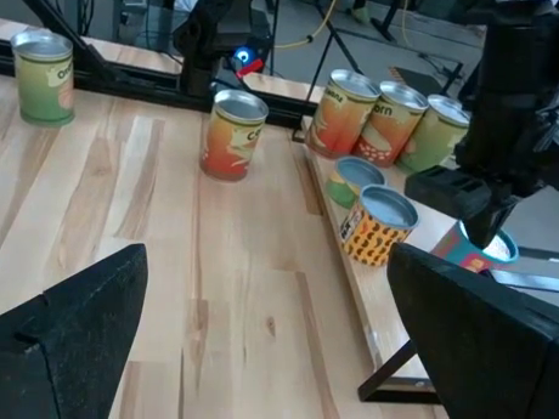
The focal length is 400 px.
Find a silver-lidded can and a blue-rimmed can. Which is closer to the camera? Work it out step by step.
Silver-lidded can: at (238, 113), depth ≈ 46.5 cm
Blue-rimmed can: at (455, 249), depth ≈ 39.0 cm
Comparison: 39.0 < 46.5
Closer to the camera: blue-rimmed can
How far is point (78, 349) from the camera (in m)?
0.069
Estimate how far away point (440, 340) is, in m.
0.084
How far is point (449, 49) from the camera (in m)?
4.360
